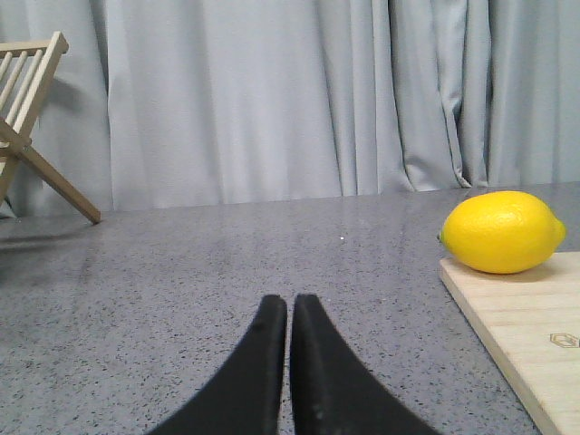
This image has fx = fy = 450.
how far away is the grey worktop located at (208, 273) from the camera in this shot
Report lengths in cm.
46.6 cm
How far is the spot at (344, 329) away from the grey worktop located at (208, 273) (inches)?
7.0 in
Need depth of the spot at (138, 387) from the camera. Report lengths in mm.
294 mm
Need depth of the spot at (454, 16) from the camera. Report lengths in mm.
645 mm
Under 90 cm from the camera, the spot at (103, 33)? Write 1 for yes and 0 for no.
1
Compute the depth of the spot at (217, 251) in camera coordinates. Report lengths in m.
0.530 m
